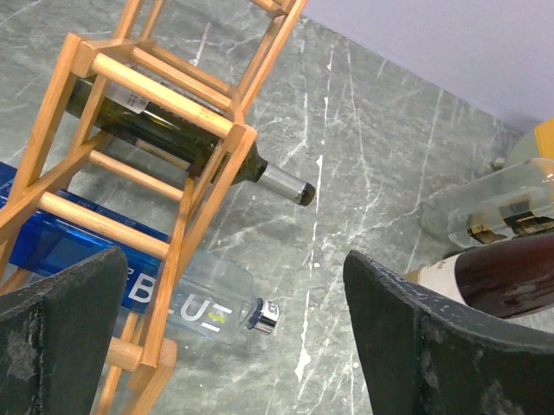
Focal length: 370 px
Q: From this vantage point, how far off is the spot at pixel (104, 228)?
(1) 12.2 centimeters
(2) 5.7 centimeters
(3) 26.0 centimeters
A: 3
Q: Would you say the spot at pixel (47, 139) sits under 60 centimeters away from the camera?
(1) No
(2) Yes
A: 2
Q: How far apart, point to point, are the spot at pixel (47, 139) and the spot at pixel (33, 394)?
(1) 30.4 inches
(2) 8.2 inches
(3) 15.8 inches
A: 2
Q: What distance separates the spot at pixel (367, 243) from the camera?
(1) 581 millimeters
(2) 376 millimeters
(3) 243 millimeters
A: 1
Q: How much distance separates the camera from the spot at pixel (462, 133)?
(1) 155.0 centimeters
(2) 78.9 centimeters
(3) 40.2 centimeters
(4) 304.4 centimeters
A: 2
